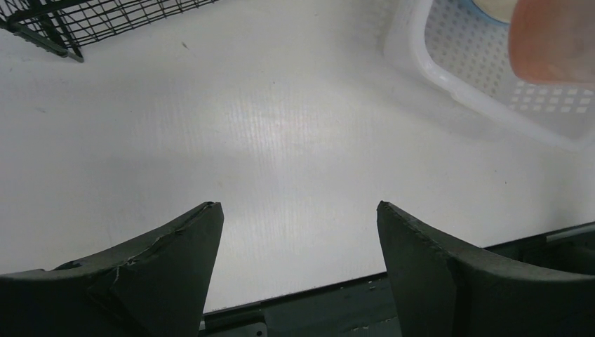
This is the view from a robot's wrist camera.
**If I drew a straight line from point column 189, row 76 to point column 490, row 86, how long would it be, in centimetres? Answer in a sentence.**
Point column 189, row 76 and point column 490, row 86 sit about 37.2 centimetres from each other.

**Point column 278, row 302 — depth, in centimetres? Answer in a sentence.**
The depth of point column 278, row 302 is 35.1 centimetres.

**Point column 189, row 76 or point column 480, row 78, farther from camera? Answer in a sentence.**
Checking point column 189, row 76 against point column 480, row 78, the farther from the camera turns out to be point column 480, row 78.

